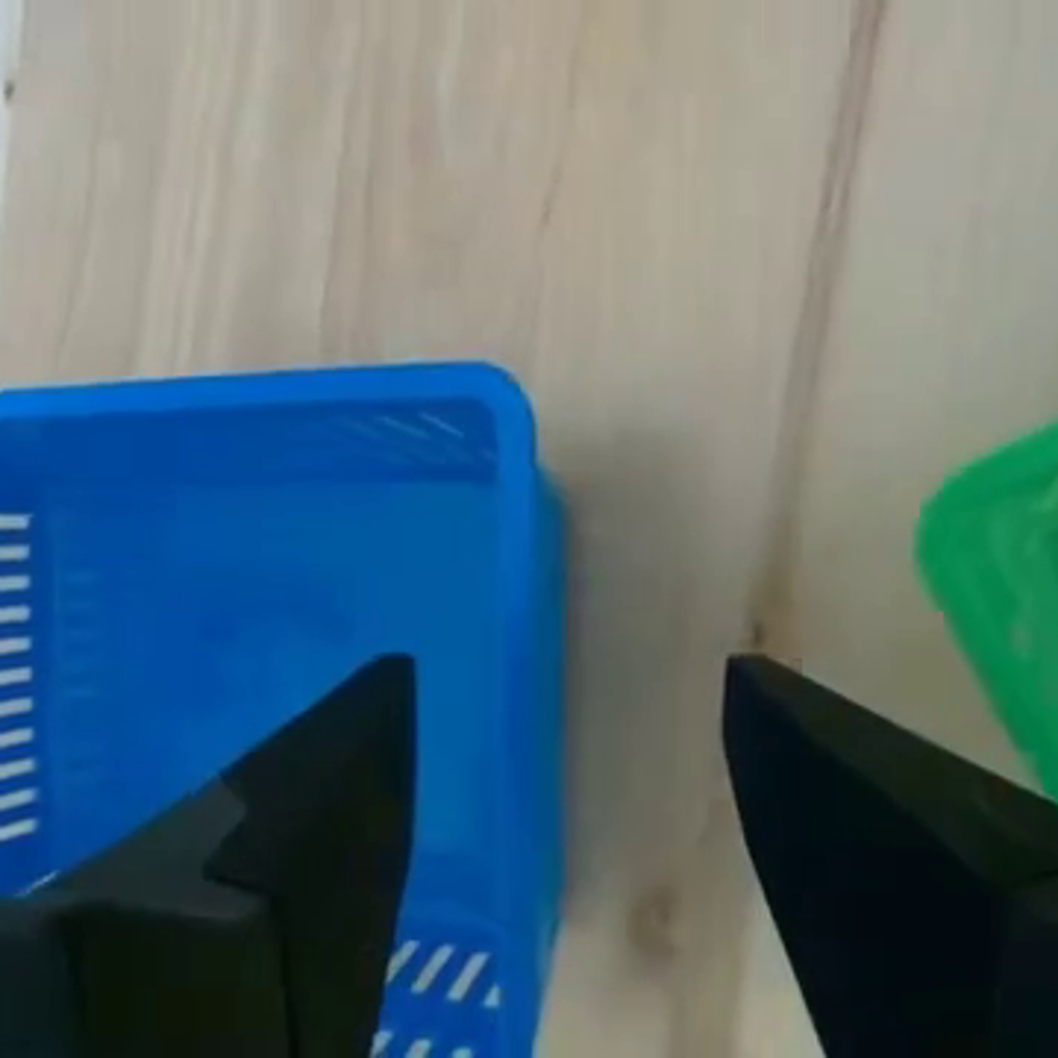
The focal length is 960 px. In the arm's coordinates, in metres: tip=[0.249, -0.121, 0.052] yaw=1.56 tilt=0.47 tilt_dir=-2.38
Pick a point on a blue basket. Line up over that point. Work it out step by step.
Blue basket: pixel (154, 648)
Where the gripper would land: (666, 636)
Gap right in the picture: about -0.114 m
Gap up in the picture: about -0.006 m
Picture right, in the arm's axes = (cos(yaw), sin(yaw)) = (cos(1.56), sin(1.56)) = (0.011, 1.000)
Picture up, in the arm's axes = (-sin(yaw), cos(yaw)) = (-1.000, 0.011)
Move = gap right * picture right + gap up * picture up = -0.114 * (0.011, 1.000) + (-0.006) * (-1.000, 0.011) = (0.005, -0.114) m
Goal = tip + move = (0.249, -0.121) + (0.005, -0.114) = (0.254, -0.235) m
Length of the move = sqrt(0.005^2 + (-0.114)^2) = 0.114 m
Lined up already (within 0.02 m)? 0.114 >= 0.02, so no
